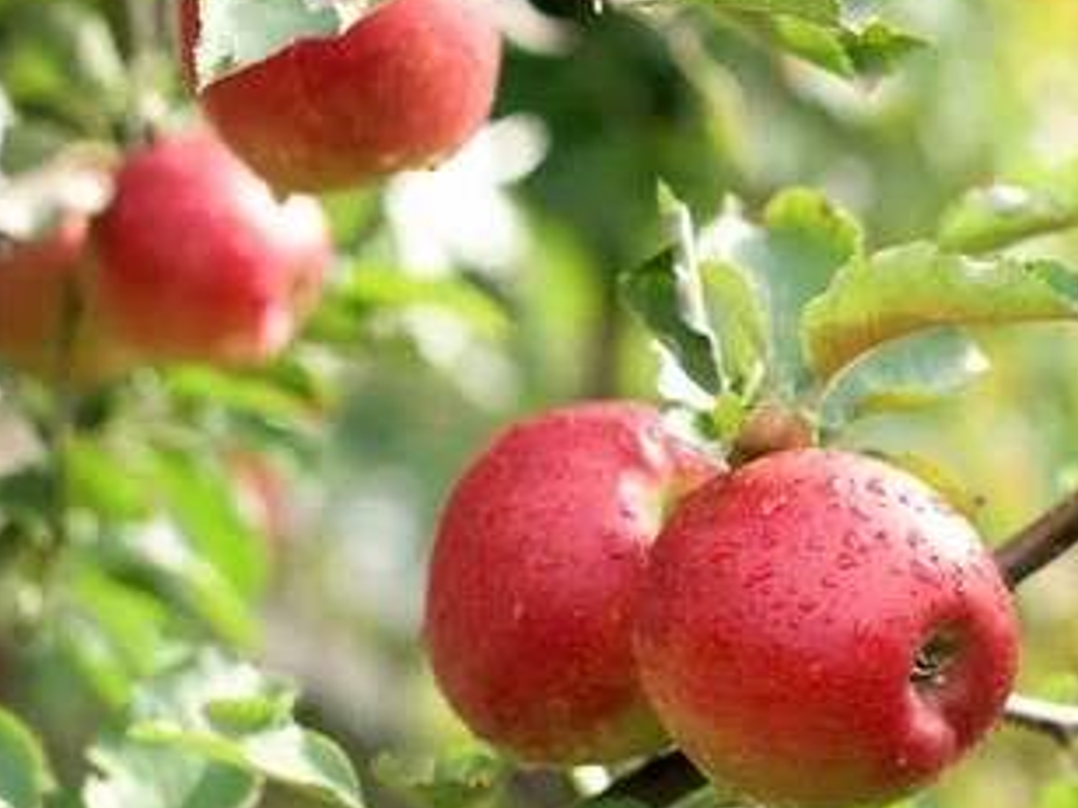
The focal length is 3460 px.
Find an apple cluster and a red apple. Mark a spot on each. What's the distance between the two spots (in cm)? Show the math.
Apple cluster: at (719, 613), depth: about 65.5 cm
Red apple: at (824, 631), depth: about 65.5 cm
Difference across the image: about 2.0 cm
Depth difference = 65.5 - 65.5 = 0.0 cm
Total distance = sqrt(difference across the image^2 + depth difference^2) = sqrt(2.0^2 + 0.0^2) = 2.0 cm
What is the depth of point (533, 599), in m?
0.697
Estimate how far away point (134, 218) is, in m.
0.922
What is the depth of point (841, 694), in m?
0.654
